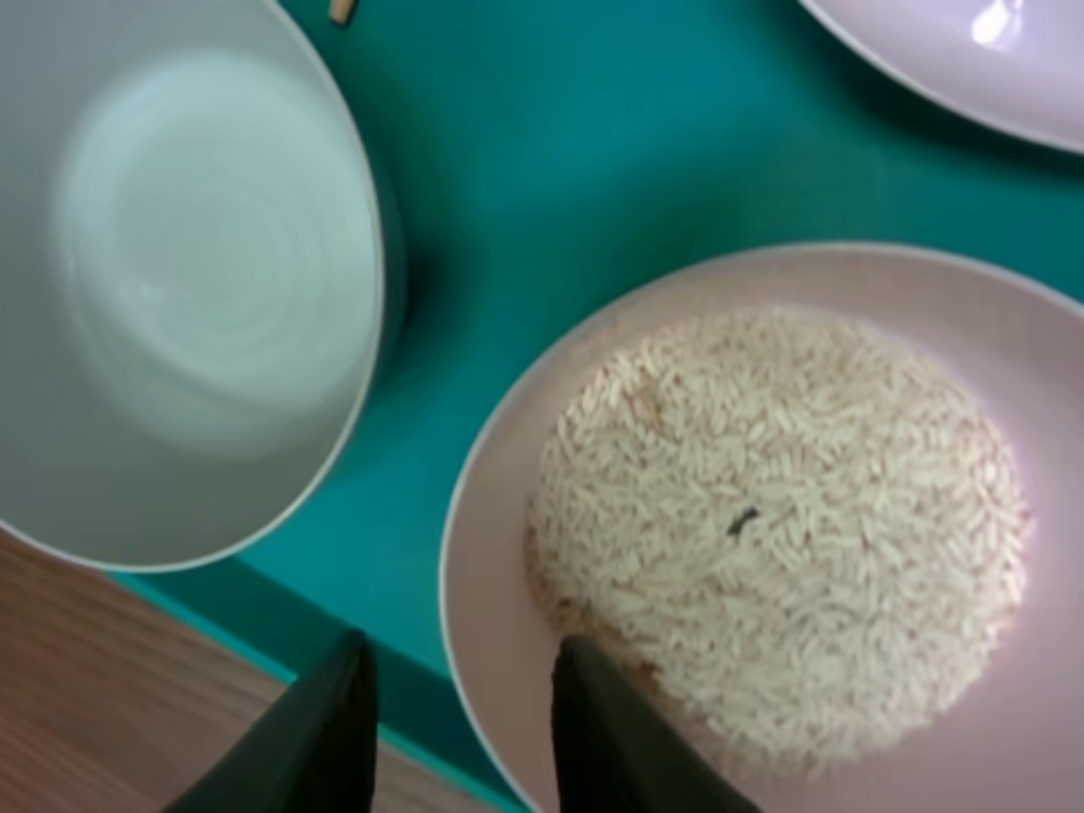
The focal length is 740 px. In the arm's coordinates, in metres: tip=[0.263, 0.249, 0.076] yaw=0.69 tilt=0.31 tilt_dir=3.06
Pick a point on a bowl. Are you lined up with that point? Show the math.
Bowl: at (1062, 737)
Where the gripper would land: (518, 532)
Error right in the image: about 0.093 m
Error up in the image: about -0.025 m
Image right, in the arm's axes = (cos(yaw), sin(yaw)) = (cos(0.69), sin(0.69)) = (0.771, 0.637)
Image up, in the arm's axes = (-sin(yaw), cos(yaw)) = (-0.637, 0.771)
Move = error right * image right + error up * image up = 0.093 * (0.771, 0.637) + (-0.025) * (-0.637, 0.771) = (0.088, 0.040) m
Goal = tip + move = (0.263, 0.249) + (0.088, 0.040) = (0.351, 0.289) m
Length of the move = sqrt(0.088^2 + 0.040^2) = 0.097 m
Lined up (within 0.02 m)? 0.097 >= 0.02, so no
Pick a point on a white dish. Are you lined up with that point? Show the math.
White dish: at (1062, 71)
Where the gripper would land: (518, 532)
Error right in the image: about 0.087 m
Error up in the image: about 0.084 m
Image right, in the arm's axes = (cos(yaw), sin(yaw)) = (cos(0.69), sin(0.69)) = (0.771, 0.637)
Image up, in the arm's axes = (-sin(yaw), cos(yaw)) = (-0.637, 0.771)
Move = error right * image right + error up * image up = 0.087 * (0.771, 0.637) + 0.084 * (-0.637, 0.771) = (0.014, 0.120) m
Goal = tip + move = (0.263, 0.249) + (0.014, 0.120) = (0.277, 0.369) m
Length of the move = sqrt(0.014^2 + 0.120^2) = 0.121 m
Lined up (within 0.02 m)? 0.121 >= 0.02, so no
